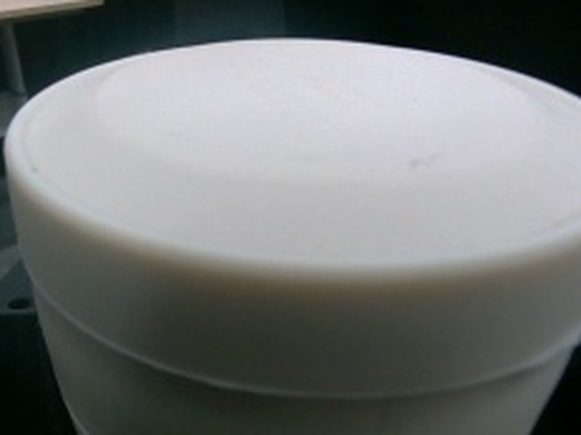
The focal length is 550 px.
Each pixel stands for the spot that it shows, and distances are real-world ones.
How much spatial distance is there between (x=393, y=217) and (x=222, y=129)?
0.026 metres

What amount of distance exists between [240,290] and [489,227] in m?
0.026

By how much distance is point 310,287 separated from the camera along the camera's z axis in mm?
49

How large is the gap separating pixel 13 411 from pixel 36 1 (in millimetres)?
1617

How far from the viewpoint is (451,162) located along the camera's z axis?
67 millimetres

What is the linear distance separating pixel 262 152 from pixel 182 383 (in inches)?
1.13

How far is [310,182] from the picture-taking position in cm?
6.2

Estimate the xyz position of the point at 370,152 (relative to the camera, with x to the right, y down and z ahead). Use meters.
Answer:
(0.009, -0.008, 0.068)

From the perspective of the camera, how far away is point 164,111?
73mm

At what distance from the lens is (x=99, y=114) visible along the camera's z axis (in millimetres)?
71

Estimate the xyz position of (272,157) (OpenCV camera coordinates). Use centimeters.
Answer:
(-0.2, -0.7, 6.6)

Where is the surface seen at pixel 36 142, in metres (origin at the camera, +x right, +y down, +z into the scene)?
(-0.031, -0.009, 0.063)

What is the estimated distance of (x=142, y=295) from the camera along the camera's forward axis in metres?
0.051

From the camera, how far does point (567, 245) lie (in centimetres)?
5.7

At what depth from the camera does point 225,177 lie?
0.061 meters

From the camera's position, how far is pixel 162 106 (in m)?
0.075

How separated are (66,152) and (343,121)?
3.6cm
